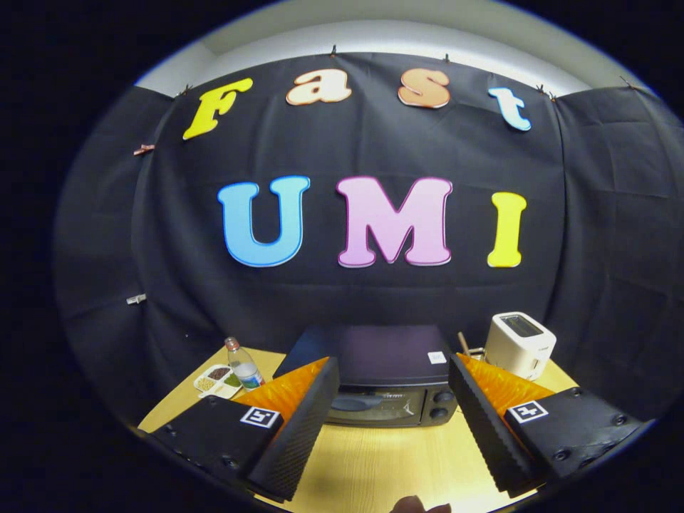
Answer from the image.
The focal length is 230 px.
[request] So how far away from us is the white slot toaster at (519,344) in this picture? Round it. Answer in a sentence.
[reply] I'd say 40 centimetres.
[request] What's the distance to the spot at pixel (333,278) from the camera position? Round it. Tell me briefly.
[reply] Maybe 78 centimetres.
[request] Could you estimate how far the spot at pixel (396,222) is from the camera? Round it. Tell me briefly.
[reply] Approximately 73 centimetres.
